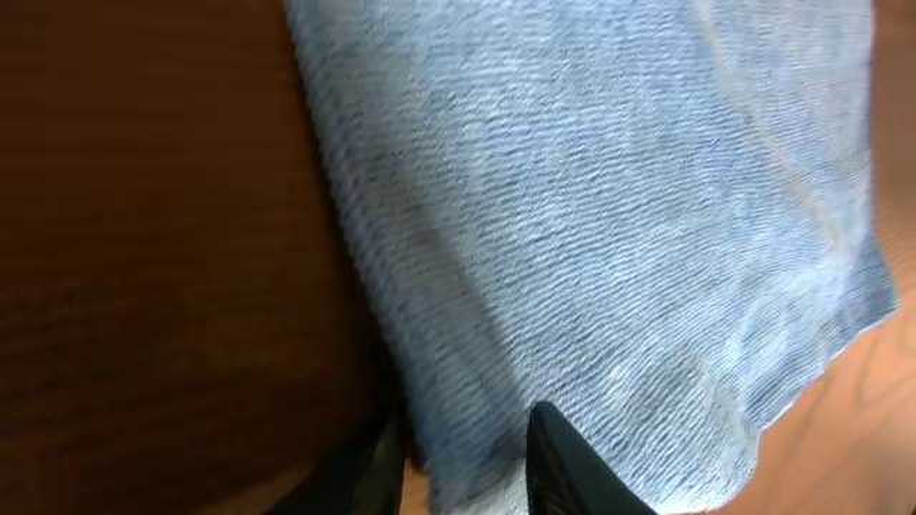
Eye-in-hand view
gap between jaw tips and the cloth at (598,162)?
7.6 centimetres.

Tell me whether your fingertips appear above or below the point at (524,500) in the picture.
Above.

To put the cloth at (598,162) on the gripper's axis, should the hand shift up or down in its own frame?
Up.

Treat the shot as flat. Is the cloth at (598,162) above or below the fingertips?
Above.

